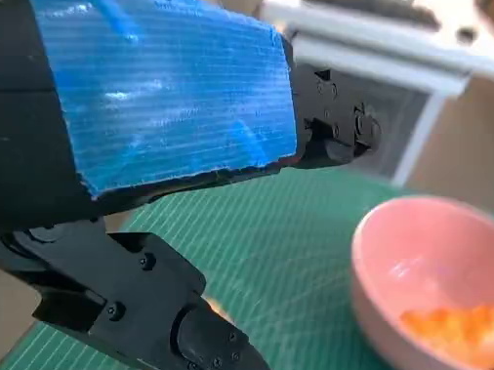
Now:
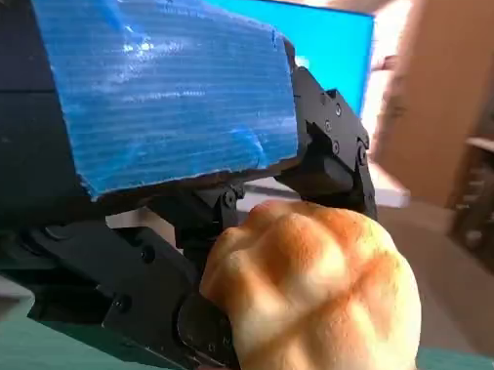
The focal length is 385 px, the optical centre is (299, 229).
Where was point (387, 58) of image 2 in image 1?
out of view
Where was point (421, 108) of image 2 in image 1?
out of view
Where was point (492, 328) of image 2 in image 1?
out of view
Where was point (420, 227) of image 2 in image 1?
out of view
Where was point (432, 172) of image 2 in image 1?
out of view
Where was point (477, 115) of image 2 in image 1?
out of view
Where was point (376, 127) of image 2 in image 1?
out of view
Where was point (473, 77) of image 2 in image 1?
out of view
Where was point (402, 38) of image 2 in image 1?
out of view
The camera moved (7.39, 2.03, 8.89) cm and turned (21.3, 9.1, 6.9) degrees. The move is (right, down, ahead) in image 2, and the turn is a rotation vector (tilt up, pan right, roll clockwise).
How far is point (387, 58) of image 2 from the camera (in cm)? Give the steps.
In image 1: out of view, so can't triangulate
Depth ≈ 342.6 cm
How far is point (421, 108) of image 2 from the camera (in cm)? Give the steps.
In image 1: out of view, so can't triangulate
Depth ≈ 339.9 cm
